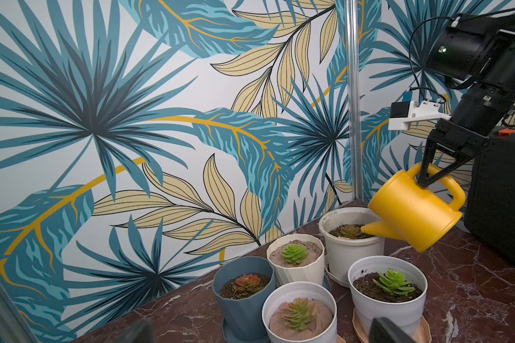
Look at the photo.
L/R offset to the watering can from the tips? Taken left-right from the claw, the watering can is located 10.7 inches to the right.
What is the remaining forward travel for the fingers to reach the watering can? Along the gripper's pointing direction, the watering can lies ahead of the fingertips by 11.0 inches.
